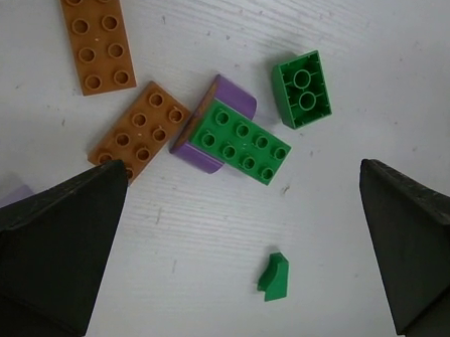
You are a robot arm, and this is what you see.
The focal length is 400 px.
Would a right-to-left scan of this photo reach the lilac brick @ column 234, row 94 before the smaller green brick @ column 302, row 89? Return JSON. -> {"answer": "no"}
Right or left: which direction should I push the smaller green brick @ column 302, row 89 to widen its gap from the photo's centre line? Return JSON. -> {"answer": "right"}
